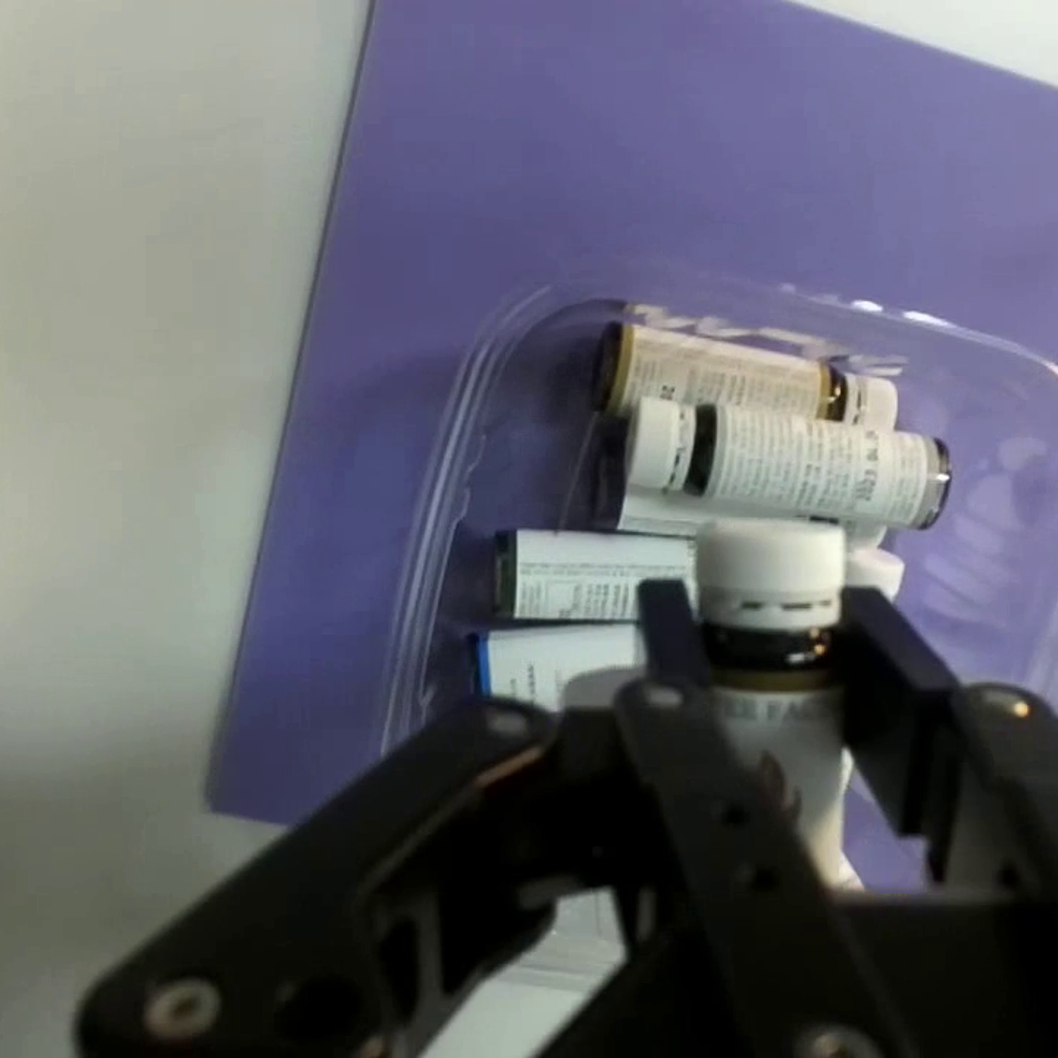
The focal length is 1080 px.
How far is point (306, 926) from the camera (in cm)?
8.9
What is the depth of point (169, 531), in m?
0.303
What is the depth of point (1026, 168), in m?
0.288
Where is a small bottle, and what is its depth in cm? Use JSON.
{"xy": [761, 460], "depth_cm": 26.6}
